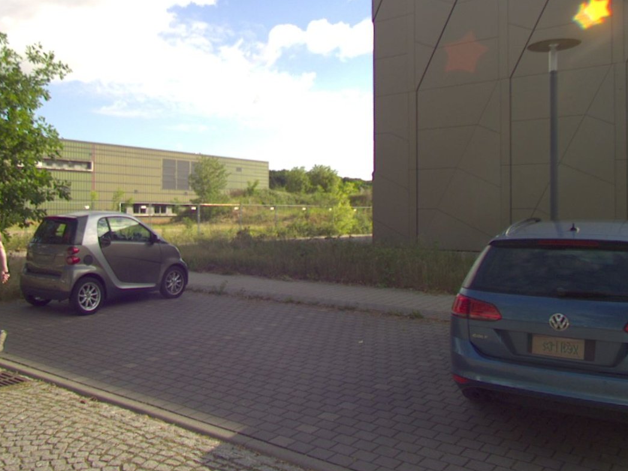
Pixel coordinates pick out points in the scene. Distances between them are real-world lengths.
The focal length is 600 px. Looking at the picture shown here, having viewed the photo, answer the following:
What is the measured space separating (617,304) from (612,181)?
1405 centimetres

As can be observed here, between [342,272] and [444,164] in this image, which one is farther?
[444,164]

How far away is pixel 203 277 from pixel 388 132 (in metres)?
9.35

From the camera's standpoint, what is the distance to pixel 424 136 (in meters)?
19.3

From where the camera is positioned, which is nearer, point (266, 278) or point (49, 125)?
point (49, 125)

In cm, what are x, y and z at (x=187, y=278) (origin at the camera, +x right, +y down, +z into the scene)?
(-226, 76, 1054)

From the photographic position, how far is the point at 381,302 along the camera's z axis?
10032mm

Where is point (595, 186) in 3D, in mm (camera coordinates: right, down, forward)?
(7176, -1292, 16942)

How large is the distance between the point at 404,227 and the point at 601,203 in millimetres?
5356

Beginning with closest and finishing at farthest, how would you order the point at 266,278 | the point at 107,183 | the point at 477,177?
the point at 266,278 → the point at 477,177 → the point at 107,183

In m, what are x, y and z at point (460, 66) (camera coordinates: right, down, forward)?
(4.30, -4.92, 18.65)

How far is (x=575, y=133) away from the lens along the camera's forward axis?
17.2 metres

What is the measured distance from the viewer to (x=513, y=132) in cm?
1794

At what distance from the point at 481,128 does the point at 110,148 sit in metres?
65.4

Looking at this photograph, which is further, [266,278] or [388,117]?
[388,117]

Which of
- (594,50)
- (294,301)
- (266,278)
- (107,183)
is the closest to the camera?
(294,301)

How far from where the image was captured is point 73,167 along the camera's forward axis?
70.6 m

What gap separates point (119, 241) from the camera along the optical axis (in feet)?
30.5

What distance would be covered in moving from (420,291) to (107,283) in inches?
218

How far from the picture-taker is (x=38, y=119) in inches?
436

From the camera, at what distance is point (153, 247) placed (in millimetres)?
9867

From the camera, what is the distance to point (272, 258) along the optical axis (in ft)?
44.6

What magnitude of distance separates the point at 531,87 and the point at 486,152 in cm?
208
